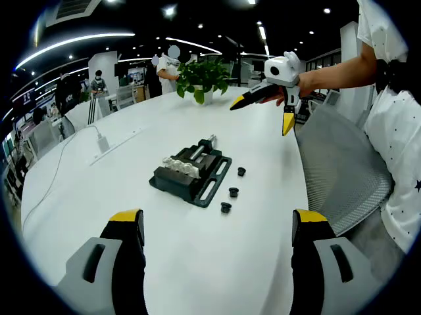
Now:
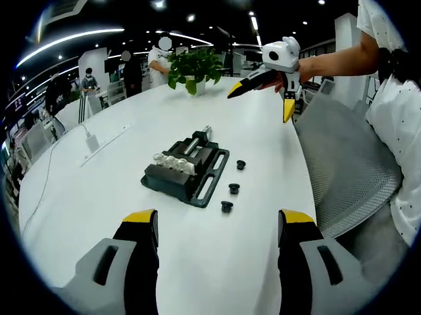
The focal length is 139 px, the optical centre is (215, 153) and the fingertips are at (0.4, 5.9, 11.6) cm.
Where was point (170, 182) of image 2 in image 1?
[176, 184]
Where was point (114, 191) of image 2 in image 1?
[123, 189]
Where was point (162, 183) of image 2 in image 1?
[168, 184]
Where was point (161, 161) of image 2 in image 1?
[169, 164]
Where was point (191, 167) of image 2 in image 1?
[195, 170]
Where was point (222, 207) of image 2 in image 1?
[221, 208]
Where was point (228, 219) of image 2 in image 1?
[226, 219]
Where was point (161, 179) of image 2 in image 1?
[168, 180]
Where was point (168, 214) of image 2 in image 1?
[172, 213]
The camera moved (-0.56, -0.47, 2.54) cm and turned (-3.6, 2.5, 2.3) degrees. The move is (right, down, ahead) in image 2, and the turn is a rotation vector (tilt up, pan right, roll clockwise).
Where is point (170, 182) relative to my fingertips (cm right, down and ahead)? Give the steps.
Match in image 1: (176, 184)
Lens distortion: small
With the camera's turn undone = (176, 184) rotated by (3.6, -2.5, -2.3) degrees = (171, 177)
Shift in y = 177 - 182 = -5 px, too small to triangulate
Depth ~ 19.2 cm
Right of the camera ~ -6.5 cm
Down from the camera ~ 4.3 cm
Offset = (right, down, depth) - fingertips = (-6.5, 4.3, 19.2) - (0.4, 5.9, 11.6) = (-6.9, -1.6, 7.6) cm
Between the fingers? no
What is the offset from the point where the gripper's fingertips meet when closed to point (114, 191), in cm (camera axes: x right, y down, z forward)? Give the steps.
Match in image 1: (123, 189)
Lens distortion: too large to triangulate
Depth ~ 21.5 cm
Right of the camera ~ -19.8 cm
Down from the camera ~ 7.5 cm
Offset = (right, down, depth) - fingertips = (-19.8, 7.5, 21.5) - (0.4, 5.9, 11.6) = (-20.2, 1.6, 9.9) cm
Between the fingers? no
